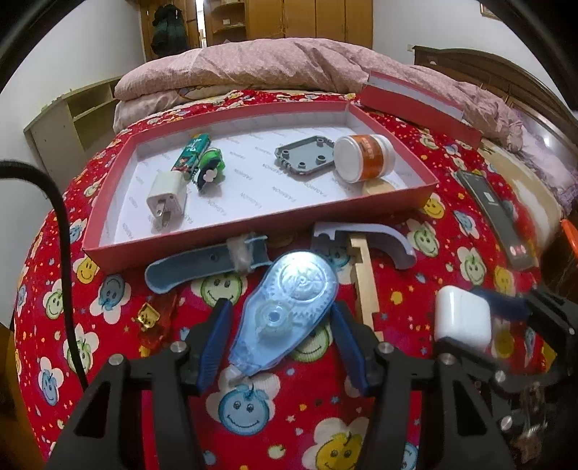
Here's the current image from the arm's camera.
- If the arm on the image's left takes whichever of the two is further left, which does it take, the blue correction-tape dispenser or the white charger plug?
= the white charger plug
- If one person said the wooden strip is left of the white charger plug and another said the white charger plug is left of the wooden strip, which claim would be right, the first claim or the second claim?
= the second claim
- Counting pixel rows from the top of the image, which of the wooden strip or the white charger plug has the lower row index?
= the white charger plug
